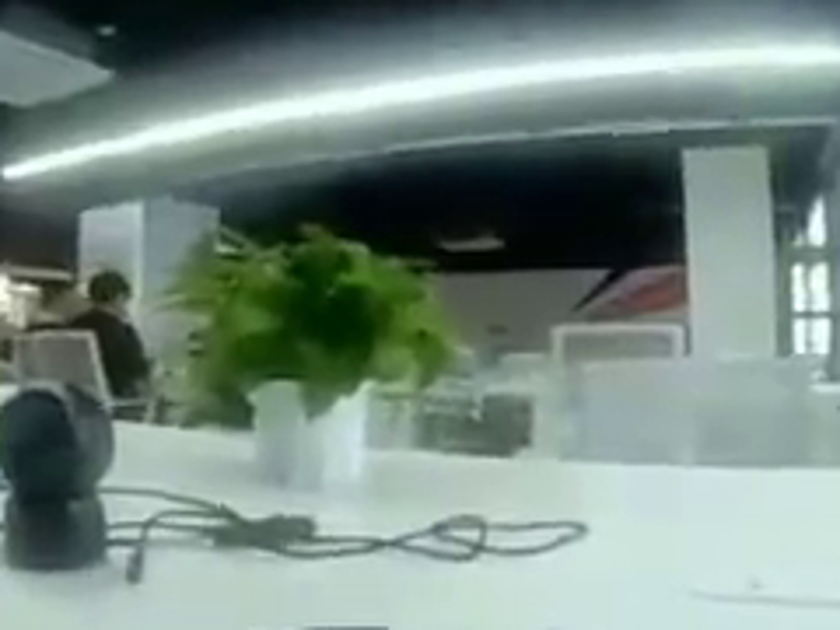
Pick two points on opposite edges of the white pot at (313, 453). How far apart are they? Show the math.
Actual span: about 13.4 cm
Opposite edges: (257, 435), (365, 435)
Span in the image = 365 - 257 = 108 px
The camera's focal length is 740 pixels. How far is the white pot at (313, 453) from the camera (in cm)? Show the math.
Distance from the camera = focal length * actual span / span in the image = 740 * 13.4 / 108 = 91.8 cm
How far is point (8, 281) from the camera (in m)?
4.818
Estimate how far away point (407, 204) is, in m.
5.268
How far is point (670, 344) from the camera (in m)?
2.055
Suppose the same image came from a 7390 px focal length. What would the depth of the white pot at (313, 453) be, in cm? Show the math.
Distance from the camera = focal length * actual span / span in the image = 7390 * 13.4 / 108 = 916.9 cm
